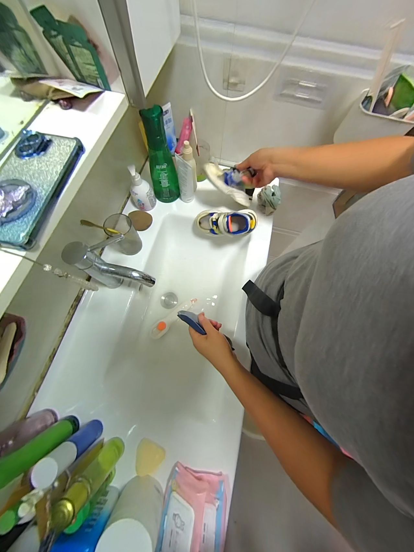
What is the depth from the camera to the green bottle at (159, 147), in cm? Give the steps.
Edge pixels: (150, 107), (169, 203)
Real size parallel to the image plane ~ 27.4 cm
Size in the image = sqrt((169 - 150)**2 + (203 - 107)**2) = 98 px
Focal length ~ 180 px
Depth = focal length * real size / size in the image = 180 * 27.4 / 98 = 50.3 cm
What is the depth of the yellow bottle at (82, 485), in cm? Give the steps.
Edge pixels: (121, 439), (50, 529)
Real size parallel to the image plane ~ 20.8 cm
Size in the image = sqrt((121 - 50)**2 + (529 - 439)**2) = 115 px
Depth = focal length * real size / size in the image = 180 * 20.8 / 115 = 32.6 cm
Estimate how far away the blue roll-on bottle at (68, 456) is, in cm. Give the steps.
Edge pixels: (31, 486), (99, 420)
Real size parallel to the image plane ~ 17.9 cm
Size in the image = sqrt((99 - 31)**2 + (486 - 420)**2) = 95 px
Depth = focal length * real size / size in the image = 180 * 17.9 / 95 = 33.9 cm
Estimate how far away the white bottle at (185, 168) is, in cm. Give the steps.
Edge pixels: (184, 141), (193, 199)
Real size parallel to the image plane ~ 18.2 cm
Size in the image = sqrt((193 - 184)**2 + (199 - 141)**2) = 59 px
Depth = focal length * real size / size in the image = 180 * 18.2 / 59 = 55.5 cm
